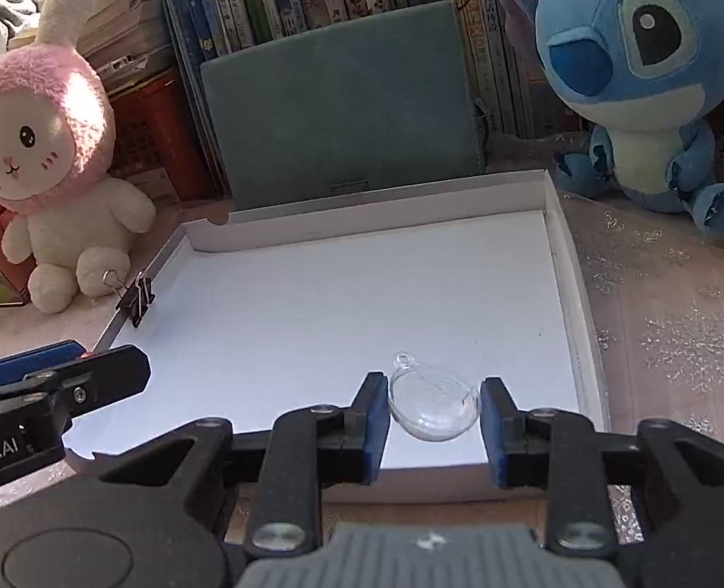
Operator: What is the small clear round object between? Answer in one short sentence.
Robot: It is between the two jaw tips of the gripper.
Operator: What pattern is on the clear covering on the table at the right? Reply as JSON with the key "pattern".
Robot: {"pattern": "snowflakes"}
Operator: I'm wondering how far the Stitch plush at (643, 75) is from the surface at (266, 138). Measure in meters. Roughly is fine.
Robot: Straight line: 0.29m.
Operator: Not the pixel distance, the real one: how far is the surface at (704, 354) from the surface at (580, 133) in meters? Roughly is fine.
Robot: Close to 0.23m.
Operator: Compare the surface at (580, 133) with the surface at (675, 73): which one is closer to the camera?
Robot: Going with the surface at (675, 73).
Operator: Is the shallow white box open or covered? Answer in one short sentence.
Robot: The white box is open at the top.
